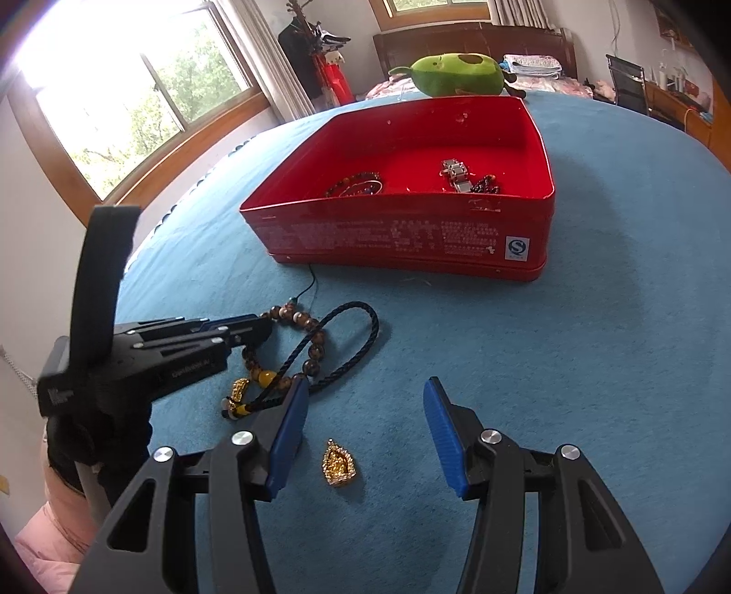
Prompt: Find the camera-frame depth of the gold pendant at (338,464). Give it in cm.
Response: 14.4 cm

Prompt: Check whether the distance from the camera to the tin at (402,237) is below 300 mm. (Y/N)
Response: Y

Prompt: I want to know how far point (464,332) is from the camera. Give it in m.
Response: 0.168 m

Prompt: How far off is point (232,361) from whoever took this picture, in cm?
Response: 21.7 cm

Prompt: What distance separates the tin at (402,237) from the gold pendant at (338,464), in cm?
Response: 14.8 cm

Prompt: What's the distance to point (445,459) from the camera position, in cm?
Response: 8.1 cm

